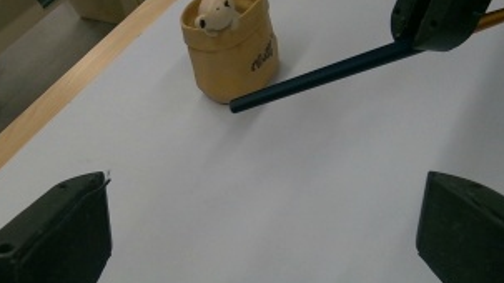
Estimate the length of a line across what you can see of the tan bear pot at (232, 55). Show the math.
Actual size ≈ 7.4 cm
Opposite edges: (188, 52), (271, 29)
Size in pixels = √((271 − 188)² + (52 − 29)²) = 86 px
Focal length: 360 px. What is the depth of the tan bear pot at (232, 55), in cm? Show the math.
Depth = focal length × actual size / size in pixels = 360 × 7.4 / 86 = 31.0 cm
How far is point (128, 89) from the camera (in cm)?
39.9
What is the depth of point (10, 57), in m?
1.950
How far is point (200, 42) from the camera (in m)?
0.289
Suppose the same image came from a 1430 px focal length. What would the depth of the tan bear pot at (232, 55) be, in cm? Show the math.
Depth = focal length × actual size / size in pixels = 1430 × 7.4 / 86 = 123.0 cm
